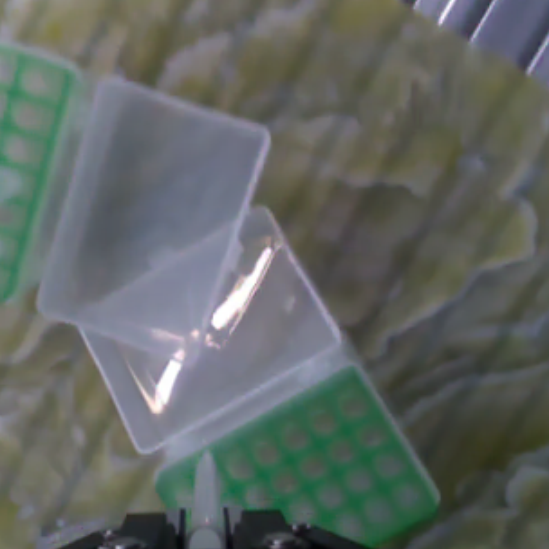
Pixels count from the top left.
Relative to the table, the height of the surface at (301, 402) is five inches.
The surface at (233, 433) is five inches above the table.
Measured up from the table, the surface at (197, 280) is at three inches.
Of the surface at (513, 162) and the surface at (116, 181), the surface at (513, 162) is lower.
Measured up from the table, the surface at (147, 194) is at three inches.
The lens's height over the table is twenty-one inches.
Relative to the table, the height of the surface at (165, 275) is three inches.
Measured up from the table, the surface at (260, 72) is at zero inches.
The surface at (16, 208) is five inches above the table.
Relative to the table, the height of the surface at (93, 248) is three inches.
